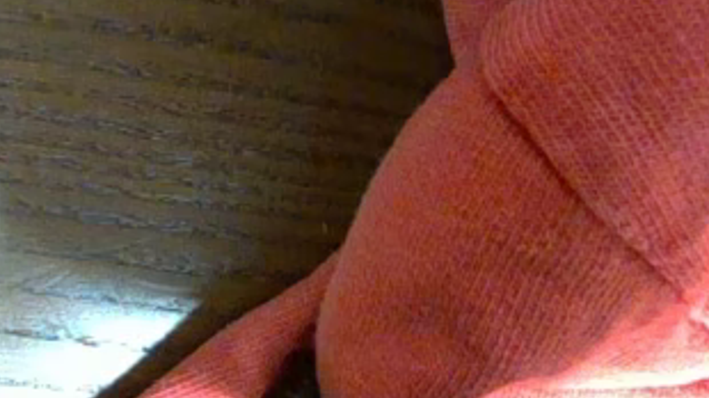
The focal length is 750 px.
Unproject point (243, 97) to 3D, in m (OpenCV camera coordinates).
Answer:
(-0.013, -0.012, 0.089)

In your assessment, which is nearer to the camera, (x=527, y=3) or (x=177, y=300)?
(x=527, y=3)

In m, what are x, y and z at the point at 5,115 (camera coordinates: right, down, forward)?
(-0.040, -0.010, 0.085)

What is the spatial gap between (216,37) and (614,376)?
0.07 m

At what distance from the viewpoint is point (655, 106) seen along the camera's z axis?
7.8 centimetres

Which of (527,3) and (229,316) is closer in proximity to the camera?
(527,3)

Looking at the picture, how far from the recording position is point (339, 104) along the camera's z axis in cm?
9.1

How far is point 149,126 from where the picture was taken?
0.289 feet

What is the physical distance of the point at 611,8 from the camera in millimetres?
75

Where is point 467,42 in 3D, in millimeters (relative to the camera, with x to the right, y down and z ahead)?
(13, -18, 85)

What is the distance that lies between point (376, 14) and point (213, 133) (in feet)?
0.08

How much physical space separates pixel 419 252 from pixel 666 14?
0.119 ft

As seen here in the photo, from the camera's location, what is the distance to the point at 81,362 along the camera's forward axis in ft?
0.33

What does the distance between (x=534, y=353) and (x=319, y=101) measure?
38 mm

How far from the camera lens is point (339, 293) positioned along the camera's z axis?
89 mm

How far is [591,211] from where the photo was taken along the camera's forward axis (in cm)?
8.2

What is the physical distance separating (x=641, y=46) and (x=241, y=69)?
0.04m

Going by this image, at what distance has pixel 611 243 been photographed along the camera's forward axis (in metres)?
0.08

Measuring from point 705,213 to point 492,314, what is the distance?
26mm

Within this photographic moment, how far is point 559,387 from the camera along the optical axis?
10.4 cm
